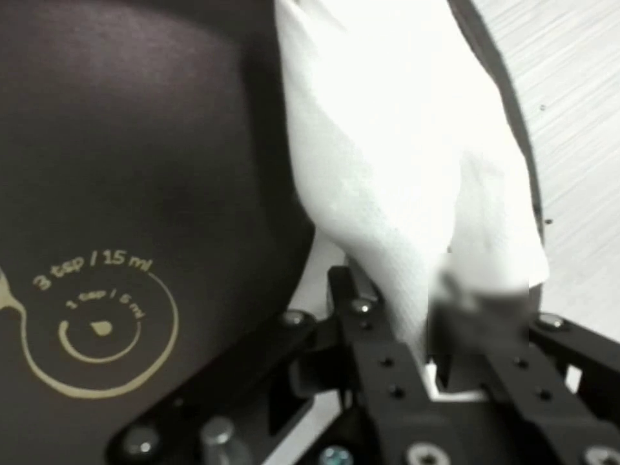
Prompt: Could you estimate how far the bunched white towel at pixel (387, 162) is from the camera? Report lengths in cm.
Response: 13.5

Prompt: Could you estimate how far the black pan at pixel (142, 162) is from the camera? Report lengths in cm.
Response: 17.2

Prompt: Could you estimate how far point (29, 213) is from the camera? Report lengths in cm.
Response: 16.4

